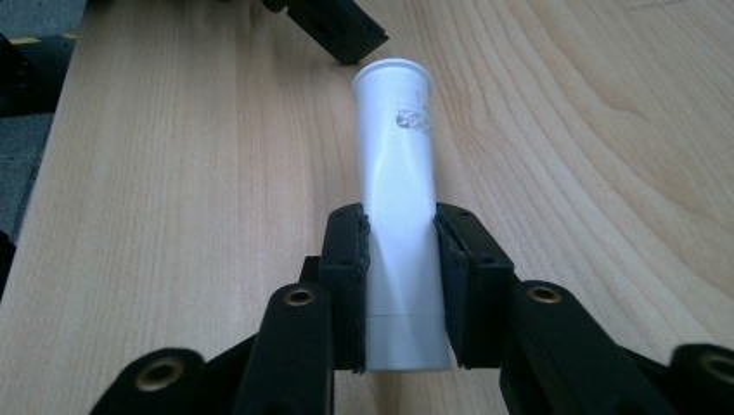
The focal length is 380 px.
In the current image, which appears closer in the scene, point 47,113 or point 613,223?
point 613,223

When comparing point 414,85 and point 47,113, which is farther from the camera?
point 47,113

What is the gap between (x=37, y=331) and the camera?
4.88 inches

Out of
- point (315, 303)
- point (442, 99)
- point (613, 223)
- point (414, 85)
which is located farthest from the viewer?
point (442, 99)

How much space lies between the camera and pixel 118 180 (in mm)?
152

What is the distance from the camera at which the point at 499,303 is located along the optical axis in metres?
0.07

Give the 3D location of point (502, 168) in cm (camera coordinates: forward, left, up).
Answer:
(15.1, -5.5, 1.6)

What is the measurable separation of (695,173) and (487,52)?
0.332 ft

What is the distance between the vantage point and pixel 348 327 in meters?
0.07

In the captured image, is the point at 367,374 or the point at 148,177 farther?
the point at 148,177

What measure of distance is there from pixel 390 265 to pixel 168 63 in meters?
0.17

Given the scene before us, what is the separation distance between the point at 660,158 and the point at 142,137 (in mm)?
217

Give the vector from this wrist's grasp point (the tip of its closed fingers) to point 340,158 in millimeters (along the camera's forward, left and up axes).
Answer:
(43, 20, 27)

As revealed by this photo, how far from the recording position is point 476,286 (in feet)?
0.23

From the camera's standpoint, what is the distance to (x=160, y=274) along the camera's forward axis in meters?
0.13

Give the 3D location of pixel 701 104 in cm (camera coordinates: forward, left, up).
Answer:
(16.5, -14.8, 4.5)

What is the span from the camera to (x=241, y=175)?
0.15 meters

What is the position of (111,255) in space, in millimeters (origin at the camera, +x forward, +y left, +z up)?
(136, 93, -17)

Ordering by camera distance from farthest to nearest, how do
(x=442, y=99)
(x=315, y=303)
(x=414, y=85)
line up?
(x=442, y=99) → (x=414, y=85) → (x=315, y=303)

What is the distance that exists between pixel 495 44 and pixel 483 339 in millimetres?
163

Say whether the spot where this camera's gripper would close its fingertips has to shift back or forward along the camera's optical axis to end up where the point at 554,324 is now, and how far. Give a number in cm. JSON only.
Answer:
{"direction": "back", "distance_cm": 5.4}

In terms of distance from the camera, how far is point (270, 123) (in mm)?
165

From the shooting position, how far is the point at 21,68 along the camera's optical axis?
1.09 meters

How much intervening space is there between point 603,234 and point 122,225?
0.18 meters

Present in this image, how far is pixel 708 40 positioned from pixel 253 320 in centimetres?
24.6

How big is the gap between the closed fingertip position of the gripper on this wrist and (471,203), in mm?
45

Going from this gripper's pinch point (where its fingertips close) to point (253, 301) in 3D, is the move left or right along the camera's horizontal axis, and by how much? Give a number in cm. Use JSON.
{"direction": "left", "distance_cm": 4.7}
